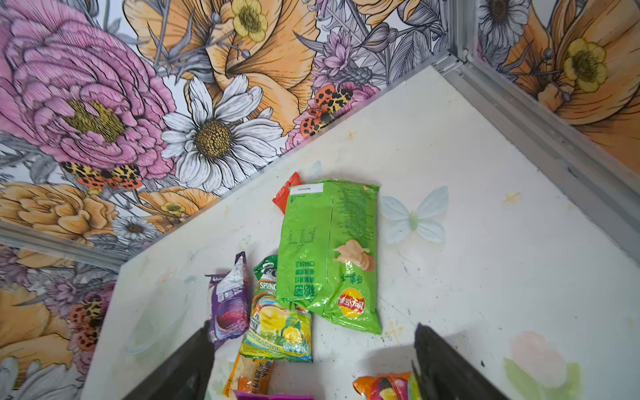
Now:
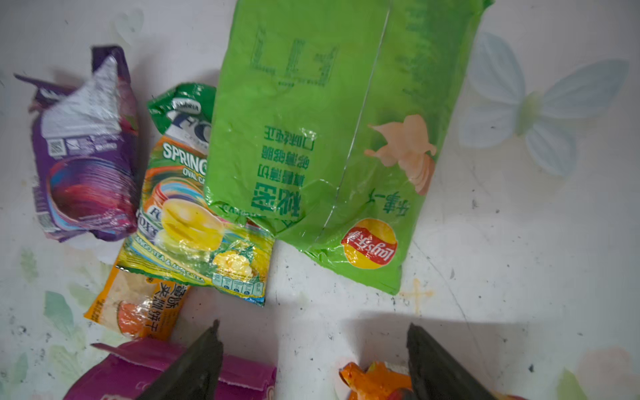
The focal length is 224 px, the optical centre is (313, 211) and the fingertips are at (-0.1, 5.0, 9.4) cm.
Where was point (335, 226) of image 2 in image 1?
[331, 296]
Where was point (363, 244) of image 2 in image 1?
[348, 303]
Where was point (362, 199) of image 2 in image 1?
[339, 280]
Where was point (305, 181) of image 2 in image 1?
[314, 279]
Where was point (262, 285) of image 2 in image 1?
[308, 346]
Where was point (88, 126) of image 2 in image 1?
[232, 285]
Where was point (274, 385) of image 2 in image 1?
out of view
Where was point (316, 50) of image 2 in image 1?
[309, 230]
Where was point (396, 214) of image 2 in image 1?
[356, 283]
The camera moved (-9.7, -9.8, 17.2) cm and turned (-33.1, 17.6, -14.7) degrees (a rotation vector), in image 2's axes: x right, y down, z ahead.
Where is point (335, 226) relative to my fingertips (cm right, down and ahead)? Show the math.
In image 1: (331, 296)
Lens distortion: small
Corrected for the turn = (331, 296) rotated by (33.1, -17.6, 14.7) degrees = (256, 156)
Shift in x = 256 - 335 = -79 px
Pixels from centre = 256 - 313 = -57 px
Depth = (focal length × move right - pixels from centre × move ahead) / shift = (224 × (-9.7) - (-57) × 17.2) / (-79) = (-2172.8 - (-980.4)) / (-79) = -1192.4 / (-79) = 15.1 cm
Right of the camera = (x - centre x) × depth / focal length = (335 - 313) × 15.1 / 224 = 1.5 cm
Down from the camera = (y - centre y) × depth / focal length = (226 - 211) × 15.1 / 224 = 1.0 cm
Offset = (right, down, depth) - fingertips = (1.5, 1.0, 15.1) - (-0.1, 5.0, 9.4) = (1.6, -4.0, 5.7) cm
If I closed now, would that point be between the fingertips? no
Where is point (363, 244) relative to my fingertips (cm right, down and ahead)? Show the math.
In image 1: (348, 303)
Lens distortion: small
Corrected for the turn = (348, 303) rotated by (33.1, -17.6, 14.7) degrees = (271, 166)
Shift in x = 271 - 363 = -92 px
Pixels from centre = 271 - 313 = -42 px
Depth = (focal length × move right - pixels from centre × move ahead) / shift = (224 × (-9.7) - (-42) × 17.2) / (-92) = (-2172.8 - (-722.4)) / (-92) = -1450.4 / (-92) = 15.8 cm
Right of the camera = (x - centre x) × depth / focal length = (363 - 313) × 15.8 / 224 = 3.5 cm
Down from the camera = (y - centre y) × depth / focal length = (244 - 211) × 15.8 / 224 = 2.3 cm
Offset = (right, down, depth) - fingertips = (3.5, 2.3, 15.8) - (-0.1, 5.0, 9.4) = (3.6, -2.7, 6.4) cm
If I closed now, would that point be between the fingertips? no
